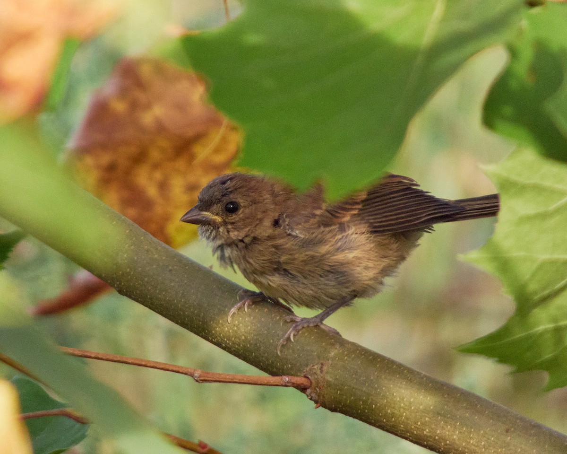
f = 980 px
the brown withered leaf at x=153, y=145 how wide
(A) 141 mm
(B) 69 mm
Answer:
(B)
Need depth of the brown withered leaf at x=153, y=145 from the camera.
(A) 375 mm
(B) 198 mm
Answer:
(A)
